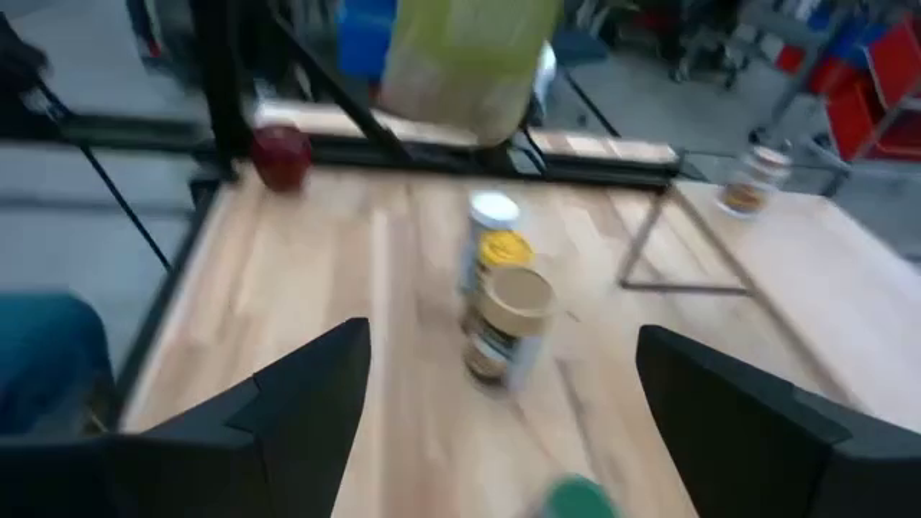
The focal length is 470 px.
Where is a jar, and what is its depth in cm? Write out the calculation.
Pixel: (763, 167)
Edges: (736, 171), (773, 192)
Size in pixels = sqrt((773 - 736)^2 + (192 - 171)^2) = 43 px
Actual size: about 3.7 cm
Distance = focal length * actual size / size in pixels = 470 * 3.7 / 43 = 40.4 cm
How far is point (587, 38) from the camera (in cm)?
260.3
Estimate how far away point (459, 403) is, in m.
0.410
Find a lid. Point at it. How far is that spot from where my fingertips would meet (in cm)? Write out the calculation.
Where the fingertips would meet: at (507, 341), depth: about 10.9 cm
Lid: at (504, 245), depth: about 41.2 cm
Forward = object depth - fingertip depth = 41.2 - 10.9 = 30.3 cm
Right of the fingertips: about 2.6 cm
Down from the fingertips: about -3.3 cm
Distance = sqrt(forward^2 + right^2 + down^2) = sqrt(30.3^2 + 2.6^2 + (-3.3)^2) = 30.6 cm
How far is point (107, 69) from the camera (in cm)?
231.6
